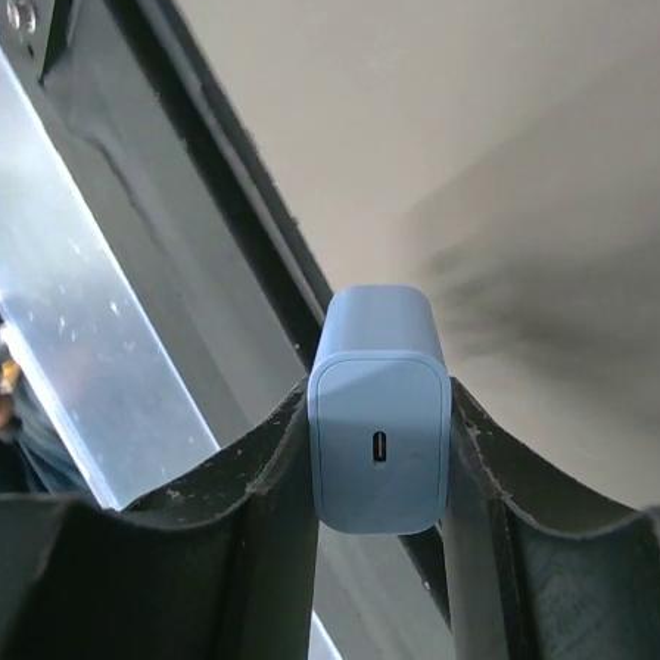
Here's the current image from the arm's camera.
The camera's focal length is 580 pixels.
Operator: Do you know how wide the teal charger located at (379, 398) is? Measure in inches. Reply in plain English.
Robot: The width across the teal charger located at (379, 398) works out to 1.1 in.
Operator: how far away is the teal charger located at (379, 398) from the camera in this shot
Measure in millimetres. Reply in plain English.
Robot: From the viewpoint of this photo, the teal charger located at (379, 398) is 109 mm away.
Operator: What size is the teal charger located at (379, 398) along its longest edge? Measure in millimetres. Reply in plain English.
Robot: The overall length of the teal charger located at (379, 398) works out to 56 mm.
